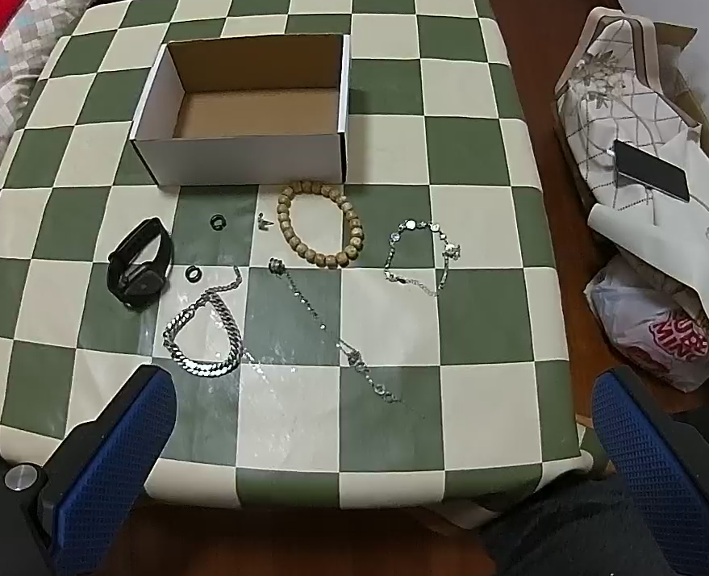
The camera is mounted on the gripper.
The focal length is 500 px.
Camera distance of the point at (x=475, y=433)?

Around 35.2 cm

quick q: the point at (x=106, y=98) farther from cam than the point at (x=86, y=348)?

Yes

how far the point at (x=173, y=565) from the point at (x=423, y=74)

Around 80.3 cm

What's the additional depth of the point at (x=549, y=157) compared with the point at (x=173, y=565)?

Around 27.6 cm

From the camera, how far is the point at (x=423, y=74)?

Around 47.4 cm

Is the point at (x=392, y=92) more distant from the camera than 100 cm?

No

